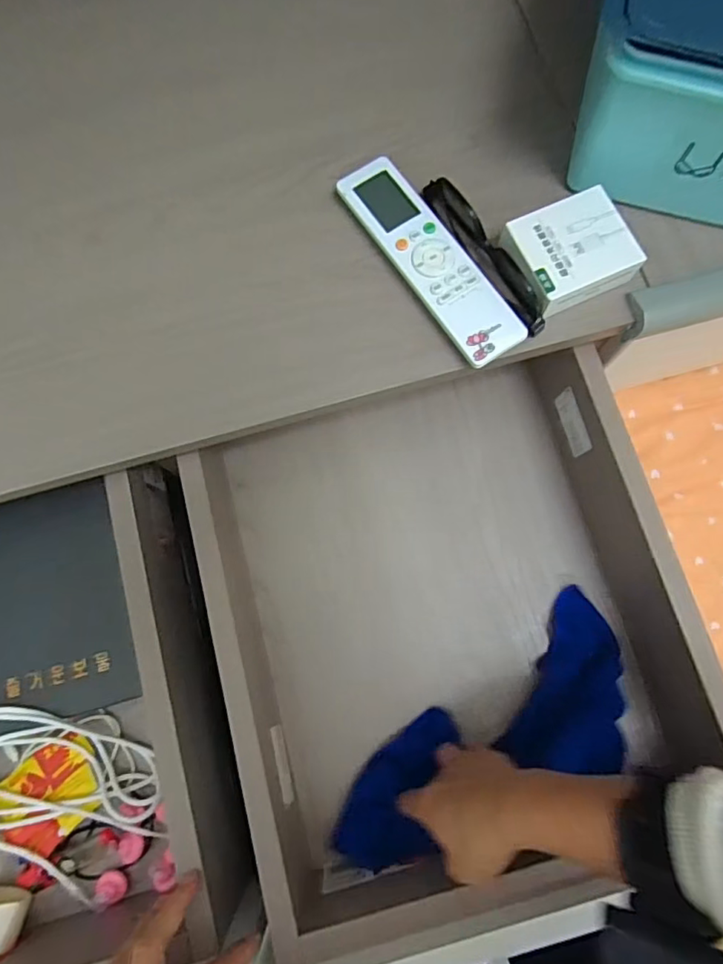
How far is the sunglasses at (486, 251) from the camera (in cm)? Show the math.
Edges: (429, 181), (543, 328)
Physical span ≈ 14.4 cm
Span in the image = √((543 − 429)² + (328 − 181)²) = 186 px
Focal length ≈ 530 px
Depth = focal length × physical span ÷ span in the image = 530 × 14.4 ÷ 186 = 41.0 cm
